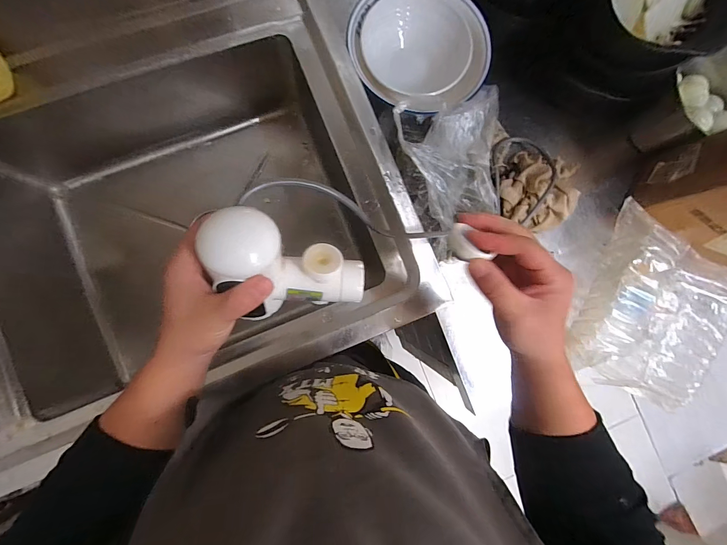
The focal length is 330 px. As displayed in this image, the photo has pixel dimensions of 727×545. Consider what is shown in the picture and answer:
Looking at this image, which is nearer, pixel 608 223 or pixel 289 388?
pixel 289 388

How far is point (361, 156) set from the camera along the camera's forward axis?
482 mm

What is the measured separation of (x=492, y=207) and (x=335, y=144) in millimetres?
262

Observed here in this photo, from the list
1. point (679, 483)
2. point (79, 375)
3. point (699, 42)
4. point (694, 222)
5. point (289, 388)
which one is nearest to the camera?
point (289, 388)

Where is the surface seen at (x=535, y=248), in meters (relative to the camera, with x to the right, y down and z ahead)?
(0.142, -0.020, 0.275)

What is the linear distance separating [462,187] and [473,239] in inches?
9.34

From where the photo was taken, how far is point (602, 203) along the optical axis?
0.588m

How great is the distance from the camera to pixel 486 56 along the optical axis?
0.519m

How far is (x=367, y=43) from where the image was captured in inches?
20.90

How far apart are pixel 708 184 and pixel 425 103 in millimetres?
397

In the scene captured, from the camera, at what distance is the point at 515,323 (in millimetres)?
276

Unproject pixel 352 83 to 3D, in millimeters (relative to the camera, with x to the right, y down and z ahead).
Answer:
(-16, -274, 481)

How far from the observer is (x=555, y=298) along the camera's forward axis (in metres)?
0.268

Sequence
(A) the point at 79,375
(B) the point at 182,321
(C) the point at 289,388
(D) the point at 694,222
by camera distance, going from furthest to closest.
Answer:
1. (A) the point at 79,375
2. (D) the point at 694,222
3. (C) the point at 289,388
4. (B) the point at 182,321

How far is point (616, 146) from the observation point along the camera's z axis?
59.9 centimetres

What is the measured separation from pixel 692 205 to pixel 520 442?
0.445m

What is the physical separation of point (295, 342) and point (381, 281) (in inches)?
5.87

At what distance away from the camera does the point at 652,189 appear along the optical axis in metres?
0.543

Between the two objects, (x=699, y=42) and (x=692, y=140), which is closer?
(x=699, y=42)

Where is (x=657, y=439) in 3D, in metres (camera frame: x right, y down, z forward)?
(1.223, 0.695, 1.380)

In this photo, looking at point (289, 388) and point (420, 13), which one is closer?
point (289, 388)

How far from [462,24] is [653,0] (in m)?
0.240

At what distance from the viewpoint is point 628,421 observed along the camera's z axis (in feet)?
4.730
